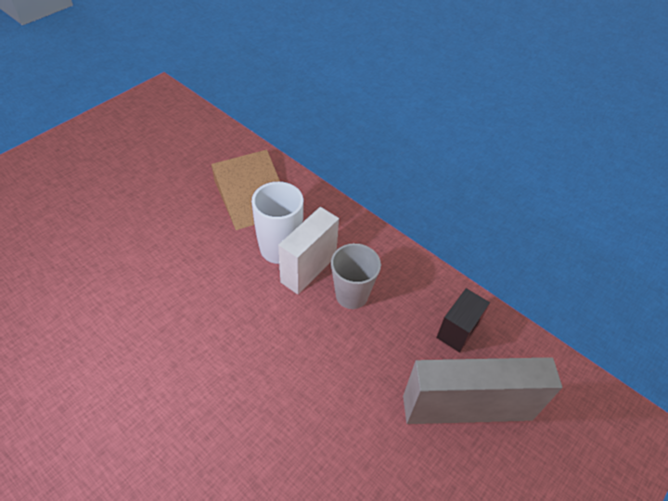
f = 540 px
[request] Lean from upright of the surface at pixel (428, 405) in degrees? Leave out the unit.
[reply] 0
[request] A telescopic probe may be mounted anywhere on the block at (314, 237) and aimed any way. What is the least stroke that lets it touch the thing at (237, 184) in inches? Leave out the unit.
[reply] 4
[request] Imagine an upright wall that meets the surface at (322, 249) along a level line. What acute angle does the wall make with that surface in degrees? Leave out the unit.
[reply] 0
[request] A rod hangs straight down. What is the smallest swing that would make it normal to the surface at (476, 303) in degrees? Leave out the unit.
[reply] 0
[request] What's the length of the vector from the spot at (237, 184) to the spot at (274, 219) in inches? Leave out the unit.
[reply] 9
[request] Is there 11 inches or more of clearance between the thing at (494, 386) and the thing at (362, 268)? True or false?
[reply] False
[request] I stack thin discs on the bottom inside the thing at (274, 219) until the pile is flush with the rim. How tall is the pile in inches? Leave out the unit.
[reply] 5
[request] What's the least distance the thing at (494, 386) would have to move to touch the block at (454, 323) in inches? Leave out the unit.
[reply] 3
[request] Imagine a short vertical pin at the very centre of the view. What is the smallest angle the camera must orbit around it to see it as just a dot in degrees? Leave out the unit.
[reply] 38
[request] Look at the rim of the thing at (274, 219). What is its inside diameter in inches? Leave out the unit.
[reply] 3
